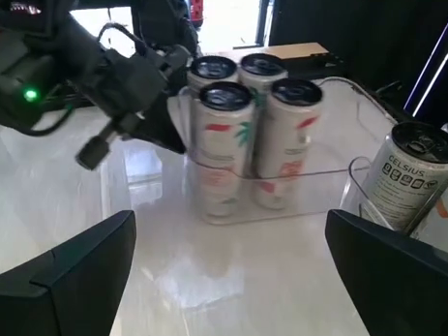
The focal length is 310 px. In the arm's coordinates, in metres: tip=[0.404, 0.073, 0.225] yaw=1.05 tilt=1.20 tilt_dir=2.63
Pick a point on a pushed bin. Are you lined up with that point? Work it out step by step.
Pushed bin: pixel (267, 178)
Spot straight below the gripper: below the picture
Gap right in the picture ≈ 0.064 m
Gap up in the picture ≈ 0.204 m
Picture right, in the arm's axes = (cos(yaw), sin(yaw)) = (cos(1.05), sin(1.05)) = (0.498, 0.867)
Picture up, in the arm's axes = (-sin(yaw), cos(yaw)) = (-0.867, 0.498)
Move = gap right * picture right + gap up * picture up = 0.064 * (0.498, 0.867) + 0.204 * (-0.867, 0.498) = (-0.145, 0.157) m
Goal = tip + move = (0.404, 0.073) + (-0.145, 0.157) = (0.259, 0.230) m
Distance to move = sqrt((-0.145)^2 + 0.157^2) = 0.214 m
Lined up (within 0.02 m)? 0.214 >= 0.02, so no
